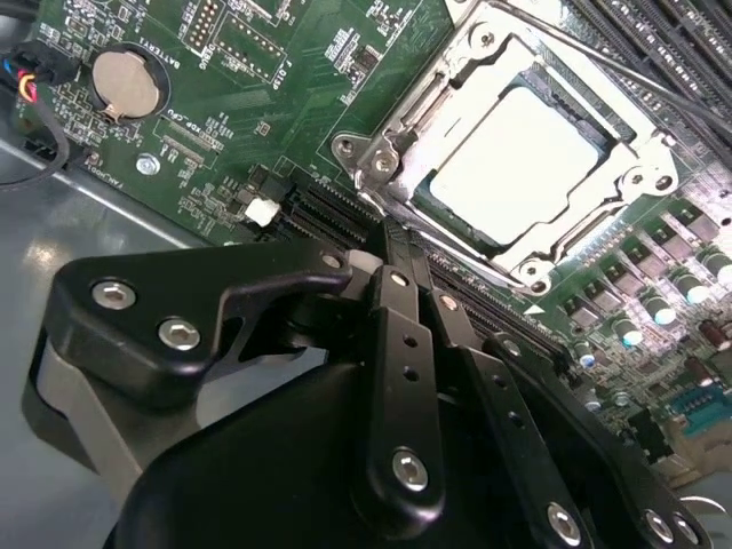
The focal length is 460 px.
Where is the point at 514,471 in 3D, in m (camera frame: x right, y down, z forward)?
(0.023, 0.031, 0.070)

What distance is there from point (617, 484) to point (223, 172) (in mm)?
143

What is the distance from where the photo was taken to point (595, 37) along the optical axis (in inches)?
5.07

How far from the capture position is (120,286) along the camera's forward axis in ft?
0.238

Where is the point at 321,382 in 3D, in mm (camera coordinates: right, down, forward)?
(-7, 19, 80)

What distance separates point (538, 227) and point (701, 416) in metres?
0.136

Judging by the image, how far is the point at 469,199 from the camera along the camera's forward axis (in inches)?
5.99

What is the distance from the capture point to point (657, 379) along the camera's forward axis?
208 millimetres

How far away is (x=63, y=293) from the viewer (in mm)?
66

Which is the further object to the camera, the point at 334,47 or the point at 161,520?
the point at 334,47

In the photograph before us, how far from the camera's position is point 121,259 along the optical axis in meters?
0.078

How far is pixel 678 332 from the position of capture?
19.1cm

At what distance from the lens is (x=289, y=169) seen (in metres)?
0.157

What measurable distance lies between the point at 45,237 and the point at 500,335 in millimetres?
151

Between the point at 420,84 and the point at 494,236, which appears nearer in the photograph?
the point at 420,84

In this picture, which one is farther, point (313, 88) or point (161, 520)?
point (313, 88)

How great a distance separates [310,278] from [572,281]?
122 millimetres

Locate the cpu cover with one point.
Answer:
(458, 69)
